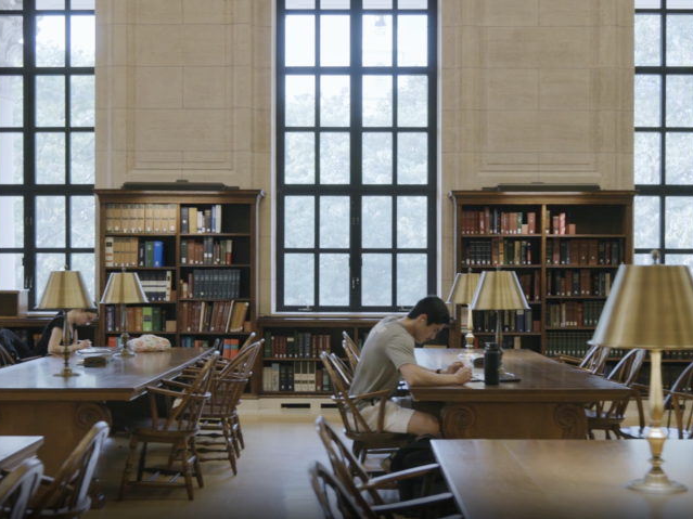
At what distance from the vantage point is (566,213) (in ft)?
27.5

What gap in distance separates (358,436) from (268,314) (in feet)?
13.3

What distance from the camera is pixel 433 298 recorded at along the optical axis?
4.57m

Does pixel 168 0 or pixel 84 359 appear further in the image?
pixel 168 0

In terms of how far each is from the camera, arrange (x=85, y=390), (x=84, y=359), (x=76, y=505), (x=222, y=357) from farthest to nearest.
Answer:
1. (x=222, y=357)
2. (x=84, y=359)
3. (x=85, y=390)
4. (x=76, y=505)

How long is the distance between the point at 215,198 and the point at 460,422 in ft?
14.8

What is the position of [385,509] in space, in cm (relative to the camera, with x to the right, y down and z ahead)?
(12, 75, 239)

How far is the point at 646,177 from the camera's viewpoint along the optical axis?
8677 millimetres

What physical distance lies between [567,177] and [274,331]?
135 inches

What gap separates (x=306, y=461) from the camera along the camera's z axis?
5.95 metres

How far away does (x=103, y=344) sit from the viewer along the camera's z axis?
7.87m

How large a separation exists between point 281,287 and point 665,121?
4560 mm

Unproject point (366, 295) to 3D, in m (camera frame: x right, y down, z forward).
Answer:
(0.21, 0.39, 8.69)

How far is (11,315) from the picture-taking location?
8.34 m

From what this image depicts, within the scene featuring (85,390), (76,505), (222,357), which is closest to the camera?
(76,505)

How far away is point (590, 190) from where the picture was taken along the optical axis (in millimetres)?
8025

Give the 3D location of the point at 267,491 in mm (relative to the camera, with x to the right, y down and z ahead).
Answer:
(-498, 1461, 5055)

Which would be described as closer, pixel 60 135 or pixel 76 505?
pixel 76 505

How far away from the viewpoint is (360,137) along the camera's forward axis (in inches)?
344

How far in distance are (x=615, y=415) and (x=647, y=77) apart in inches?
194

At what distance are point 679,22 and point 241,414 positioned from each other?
20.6ft

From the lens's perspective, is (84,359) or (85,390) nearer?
(85,390)

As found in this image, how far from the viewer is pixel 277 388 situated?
811 centimetres
